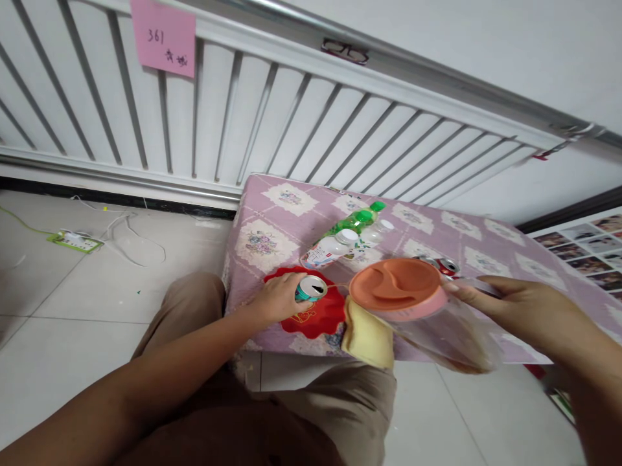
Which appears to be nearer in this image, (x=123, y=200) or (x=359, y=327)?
(x=359, y=327)

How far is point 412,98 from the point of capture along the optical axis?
2.194 feet

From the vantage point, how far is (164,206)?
989 mm

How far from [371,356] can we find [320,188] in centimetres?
77.5

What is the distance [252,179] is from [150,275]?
70.3 centimetres

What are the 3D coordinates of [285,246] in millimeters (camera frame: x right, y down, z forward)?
(-74, 51, 580)

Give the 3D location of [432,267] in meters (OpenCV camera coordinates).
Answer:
(0.150, 0.059, 0.310)

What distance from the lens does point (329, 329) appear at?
0.419 meters

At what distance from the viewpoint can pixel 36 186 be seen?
70.6 cm

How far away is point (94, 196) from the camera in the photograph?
0.832m

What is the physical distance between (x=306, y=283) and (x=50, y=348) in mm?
950

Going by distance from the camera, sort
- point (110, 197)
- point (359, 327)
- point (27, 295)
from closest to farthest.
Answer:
point (359, 327) → point (27, 295) → point (110, 197)

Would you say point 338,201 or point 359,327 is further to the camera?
point 338,201

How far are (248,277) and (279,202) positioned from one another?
396mm

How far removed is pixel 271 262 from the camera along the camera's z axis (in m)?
0.517

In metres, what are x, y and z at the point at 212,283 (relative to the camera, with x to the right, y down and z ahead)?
(-0.238, 0.165, 0.454)

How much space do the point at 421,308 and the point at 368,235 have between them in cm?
31.6

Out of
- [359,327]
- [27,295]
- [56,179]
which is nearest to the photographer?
[359,327]

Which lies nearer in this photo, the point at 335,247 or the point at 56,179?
the point at 335,247

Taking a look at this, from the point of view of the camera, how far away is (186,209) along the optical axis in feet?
3.430

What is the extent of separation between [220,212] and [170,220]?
284mm

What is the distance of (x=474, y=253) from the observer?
102.2 cm

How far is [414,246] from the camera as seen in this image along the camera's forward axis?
2.838 feet
